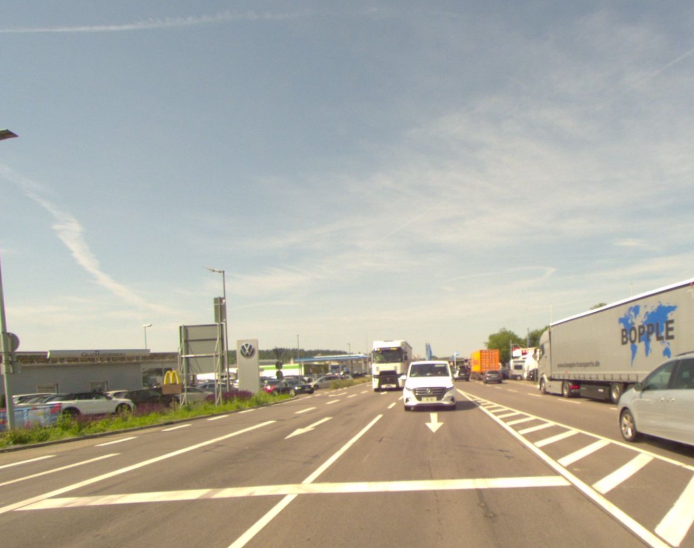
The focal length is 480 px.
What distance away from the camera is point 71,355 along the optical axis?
124 feet

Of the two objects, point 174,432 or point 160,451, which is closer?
point 160,451

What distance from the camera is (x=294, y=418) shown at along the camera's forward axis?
17.7 meters

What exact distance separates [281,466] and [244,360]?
23.8 meters

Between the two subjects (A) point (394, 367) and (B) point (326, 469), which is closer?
(B) point (326, 469)

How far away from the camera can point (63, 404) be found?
2751cm

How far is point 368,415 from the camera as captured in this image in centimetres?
1713

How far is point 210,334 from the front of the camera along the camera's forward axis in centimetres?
2529

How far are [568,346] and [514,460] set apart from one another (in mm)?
16674

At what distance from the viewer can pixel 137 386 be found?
39887 millimetres

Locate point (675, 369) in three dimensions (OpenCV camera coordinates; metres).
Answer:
(9.98, 2.72, 12.89)

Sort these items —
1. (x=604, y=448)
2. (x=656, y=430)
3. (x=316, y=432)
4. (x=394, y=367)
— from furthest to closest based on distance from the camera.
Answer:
(x=394, y=367)
(x=316, y=432)
(x=604, y=448)
(x=656, y=430)

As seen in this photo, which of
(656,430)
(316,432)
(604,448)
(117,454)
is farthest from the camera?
(316,432)

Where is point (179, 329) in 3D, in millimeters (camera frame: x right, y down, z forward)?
(-7986, 2923, 25520)

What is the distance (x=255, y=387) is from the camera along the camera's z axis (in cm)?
3131

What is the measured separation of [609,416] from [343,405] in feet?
43.1

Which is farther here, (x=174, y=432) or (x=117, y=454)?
(x=174, y=432)

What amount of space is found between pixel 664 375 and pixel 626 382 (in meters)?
2.57

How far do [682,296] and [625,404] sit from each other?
25.2 ft

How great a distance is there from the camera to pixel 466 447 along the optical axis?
928 centimetres

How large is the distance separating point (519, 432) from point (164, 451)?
8682 mm

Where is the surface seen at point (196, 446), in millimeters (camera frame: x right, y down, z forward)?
(-3697, 4371, 12375)

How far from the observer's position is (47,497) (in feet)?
25.5
